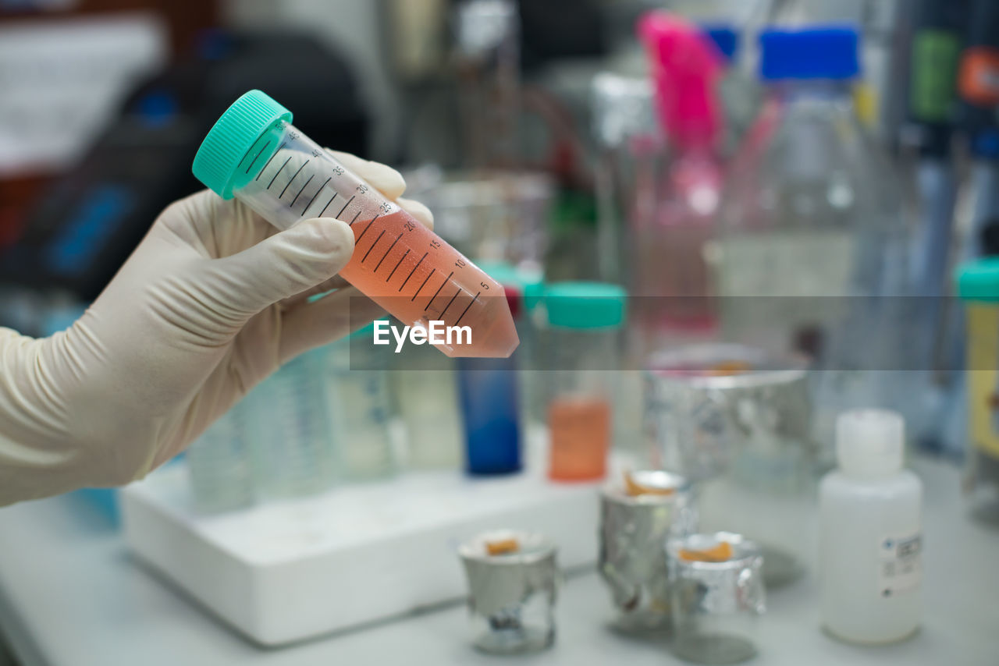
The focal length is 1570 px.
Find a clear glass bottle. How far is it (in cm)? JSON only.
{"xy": [813, 224], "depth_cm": 76.3}
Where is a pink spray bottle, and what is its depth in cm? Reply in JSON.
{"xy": [680, 189], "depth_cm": 83.9}
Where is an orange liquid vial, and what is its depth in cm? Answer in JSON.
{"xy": [374, 220], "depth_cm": 52.8}
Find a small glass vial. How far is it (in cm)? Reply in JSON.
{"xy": [581, 374], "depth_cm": 72.6}
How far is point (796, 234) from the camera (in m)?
0.767
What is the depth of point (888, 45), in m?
0.847
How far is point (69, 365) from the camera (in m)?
0.541
